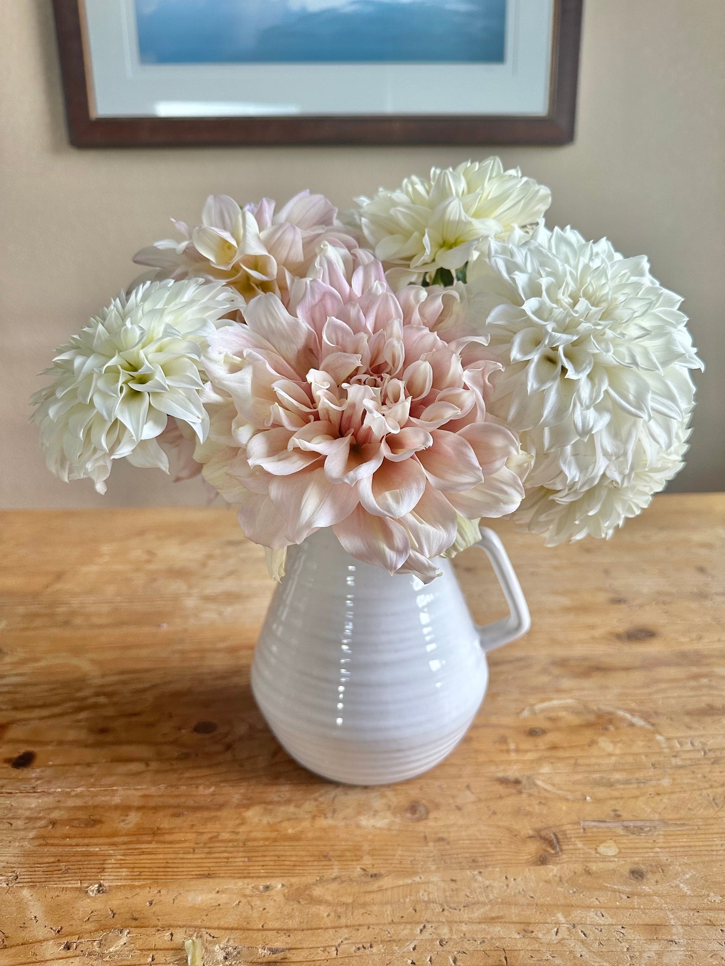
Query: What depth does the camera see the bouquet of dahlias at (inches)?
Result: approx. 21.7 inches
Query: Width of the white ceramic pitcher please. (Unit: inches)
Result: approx. 7.1 inches
Query: Confirm or deny: the blush pink dahlia @ (355, 419) is wider than 3 inches.
Result: yes
Query: I want to know how far the blush pink dahlia @ (355, 419) is from the camera. (Unit: inches)
Result: approx. 21.1 inches
Query: how far apart the pitcher handle @ (510, 592) and the bouquet of dahlias @ (386, 371)
(Unit: inches)
Result: approx. 9.7 inches
Query: What is the longest dimension of the bouquet of dahlias (inches)?
Result: approx. 14.4 inches
